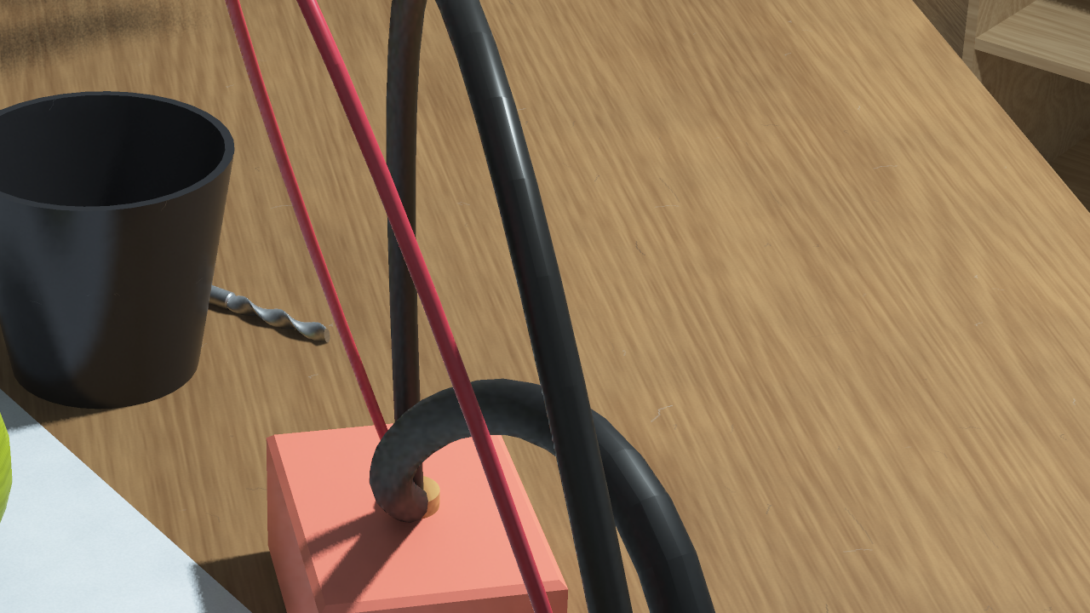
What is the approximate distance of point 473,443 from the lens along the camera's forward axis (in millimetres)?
825

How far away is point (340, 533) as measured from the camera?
0.781m

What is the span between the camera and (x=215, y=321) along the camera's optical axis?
967 millimetres

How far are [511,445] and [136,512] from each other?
121 mm

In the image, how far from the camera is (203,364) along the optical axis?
37.05 inches

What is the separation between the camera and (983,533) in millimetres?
868

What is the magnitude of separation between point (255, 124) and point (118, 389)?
217 mm

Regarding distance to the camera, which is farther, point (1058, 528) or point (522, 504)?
point (1058, 528)

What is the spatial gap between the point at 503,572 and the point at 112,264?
18.6cm

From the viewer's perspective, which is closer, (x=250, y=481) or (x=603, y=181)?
(x=250, y=481)

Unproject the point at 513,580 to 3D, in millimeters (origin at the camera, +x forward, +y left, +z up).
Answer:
(765, 9, -73)

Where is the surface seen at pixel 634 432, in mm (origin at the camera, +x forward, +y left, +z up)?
(913, -29, -40)

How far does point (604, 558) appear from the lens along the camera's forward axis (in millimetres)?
474

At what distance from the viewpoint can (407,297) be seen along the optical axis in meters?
0.733

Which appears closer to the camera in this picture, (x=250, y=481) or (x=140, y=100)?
(x=250, y=481)

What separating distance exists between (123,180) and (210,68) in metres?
0.207

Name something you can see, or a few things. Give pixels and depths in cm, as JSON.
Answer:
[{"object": "cup", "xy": [112, 266], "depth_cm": 88.0}]

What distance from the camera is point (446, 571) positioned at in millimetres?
767
